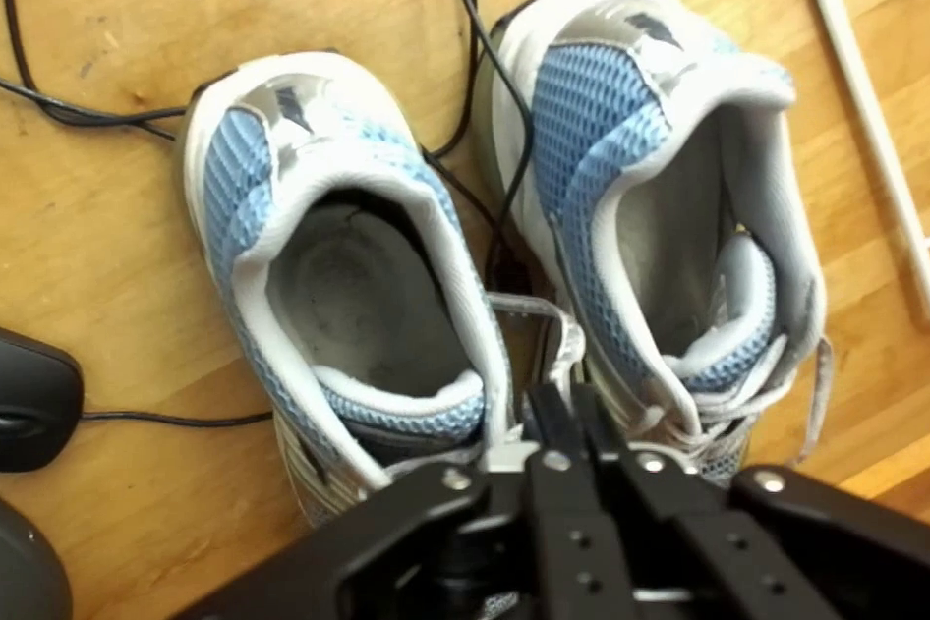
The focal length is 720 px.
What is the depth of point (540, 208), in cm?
25.9
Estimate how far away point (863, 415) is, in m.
0.42
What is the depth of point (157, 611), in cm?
36.2
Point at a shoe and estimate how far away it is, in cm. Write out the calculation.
Position in the image: (660, 213)
Edge pixels: (536, 256), (804, 215)
Span in pixels = sqrt((804 - 536)^2 + (256 - 215)^2) = 271 px
Physical span ≈ 9.2 cm
Depth = focal length * physical span / span in pixels = 720 * 9.2 / 271 = 24.4 cm
